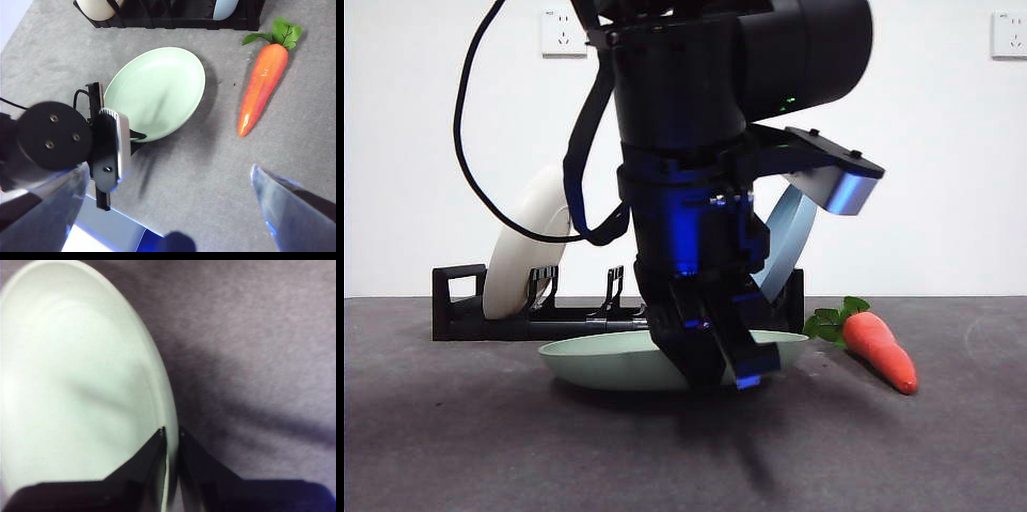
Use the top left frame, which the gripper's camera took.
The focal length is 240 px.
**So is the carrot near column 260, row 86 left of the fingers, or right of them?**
Should be right.

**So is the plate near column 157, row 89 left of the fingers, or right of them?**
Should be left.

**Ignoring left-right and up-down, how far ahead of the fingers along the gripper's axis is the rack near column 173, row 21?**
The rack near column 173, row 21: 39.3 cm.

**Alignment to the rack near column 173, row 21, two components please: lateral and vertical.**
0.4 cm to the right and 9.3 cm up.

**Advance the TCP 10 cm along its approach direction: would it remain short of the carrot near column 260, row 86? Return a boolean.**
true

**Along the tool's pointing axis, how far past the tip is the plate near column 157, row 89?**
Looks like 31.9 cm.

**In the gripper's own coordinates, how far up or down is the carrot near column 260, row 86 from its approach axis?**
Looks like 0.2 cm up.

